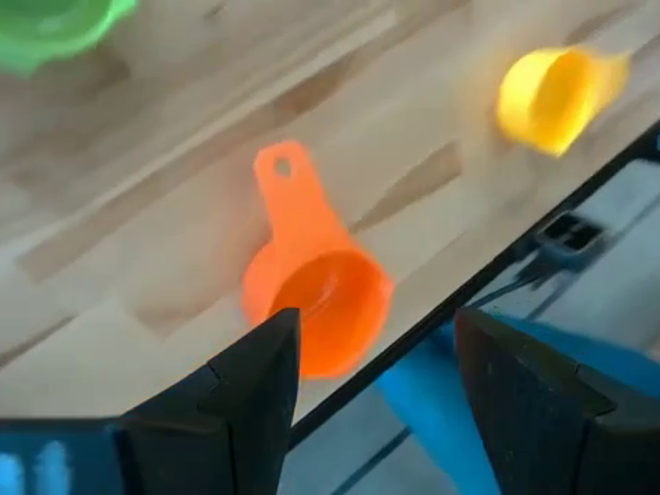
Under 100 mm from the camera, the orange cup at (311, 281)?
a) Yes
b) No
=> b) No
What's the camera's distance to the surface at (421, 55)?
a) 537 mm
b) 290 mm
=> b) 290 mm
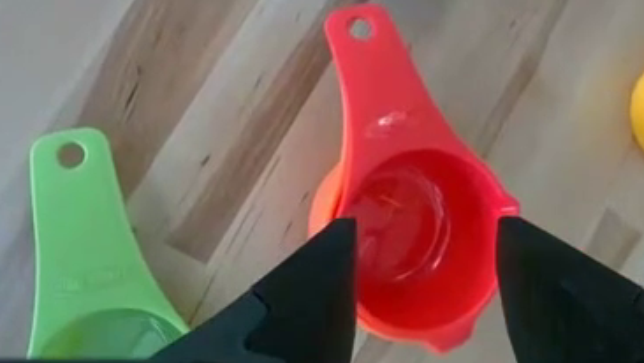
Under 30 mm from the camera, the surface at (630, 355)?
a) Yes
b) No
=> b) No
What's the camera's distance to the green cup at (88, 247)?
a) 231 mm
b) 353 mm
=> a) 231 mm
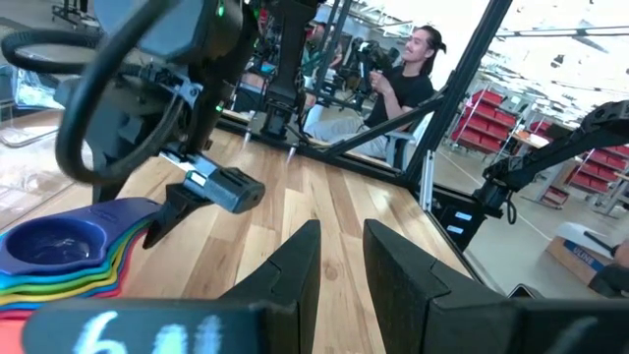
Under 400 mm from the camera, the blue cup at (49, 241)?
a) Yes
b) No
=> a) Yes
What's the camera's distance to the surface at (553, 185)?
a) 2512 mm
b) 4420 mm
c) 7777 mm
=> b) 4420 mm
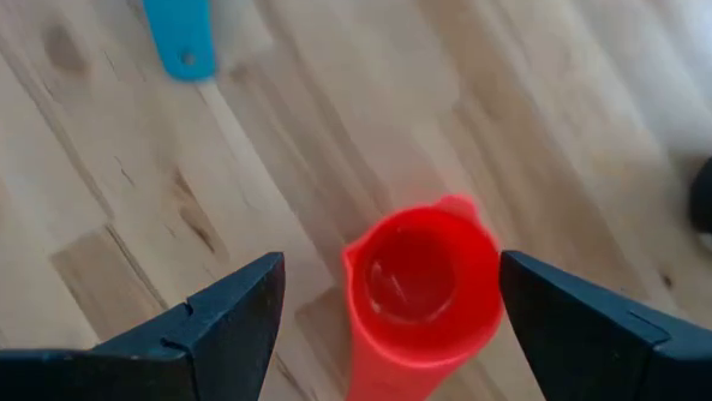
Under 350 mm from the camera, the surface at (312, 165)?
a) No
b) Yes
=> b) Yes
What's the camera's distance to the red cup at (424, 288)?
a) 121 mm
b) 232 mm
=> b) 232 mm
